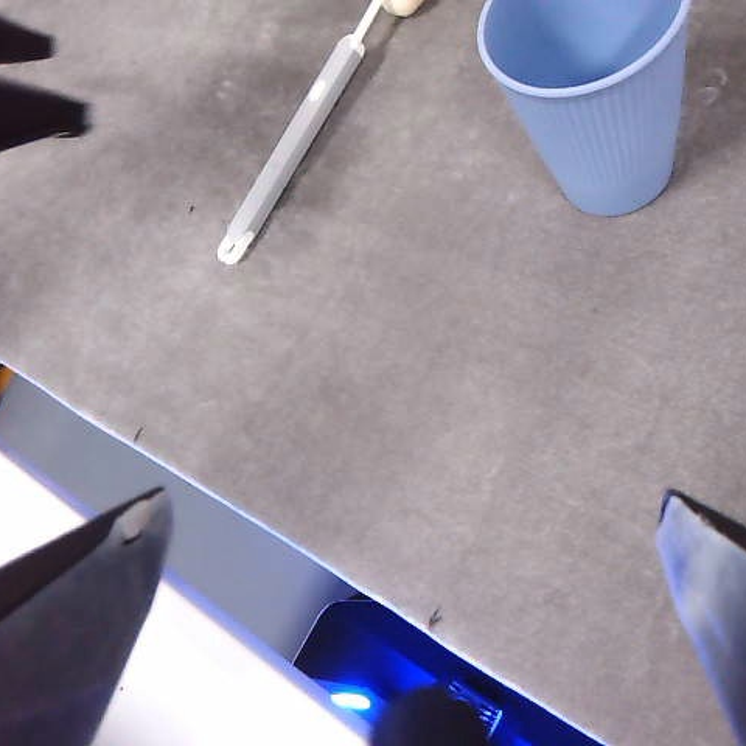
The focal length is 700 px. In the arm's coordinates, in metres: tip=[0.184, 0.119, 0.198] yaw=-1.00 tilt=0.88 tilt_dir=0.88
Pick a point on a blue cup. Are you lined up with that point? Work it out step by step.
Blue cup: at (599, 125)
Where the gripper would land if lowered straight down: (570, 621)
Offset right in the image ≈ 0.040 m
Offset up in the image ≈ 0.177 m
Image right, in the arm's axes = (cos(yaw), sin(yaw)) = (cos(-1.00), sin(-1.00)) = (0.540, -0.841)
Image up, in the arm's axes = (-sin(yaw), cos(yaw)) = (0.841, 0.540)
Move = offset right × image right + offset up × image up = 0.040 × (0.540, -0.841) + 0.177 × (0.841, 0.540) = (0.170, 0.062) m
New position = tip + move = (0.184, 0.119) + (0.170, 0.062) = (0.354, 0.181) m
Distance to move = √(0.170² + 0.062²) = 0.181 m
Lined up (within 0.02 m)? 0.181 ≥ 0.02, so no
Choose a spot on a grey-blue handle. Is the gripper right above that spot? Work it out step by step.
Grey-blue handle: at (339, 69)
Where the gripper would land if lowered straight down: (570, 621)
Offset right in the image ≈ -0.117 m
Offset up in the image ≈ 0.341 m
Image right, in the arm's axes = (cos(yaw), sin(yaw)) = (cos(-1.00), sin(-1.00)) = (0.540, -0.841)
Image up, in the arm's axes = (-sin(yaw), cos(yaw)) = (0.841, 0.540)
Move = offset right × image right + offset up × image up = -0.117 × (0.540, -0.841) + 0.341 × (0.841, 0.540) = (0.224, 0.283) m
New position = tip + move = (0.184, 0.119) + (0.224, 0.283) = (0.408, 0.402) m
Distance to move = √(0.224² + 0.283²) = 0.361 m
Lined up (within 0.02 m)? 0.361 ≥ 0.02, so no
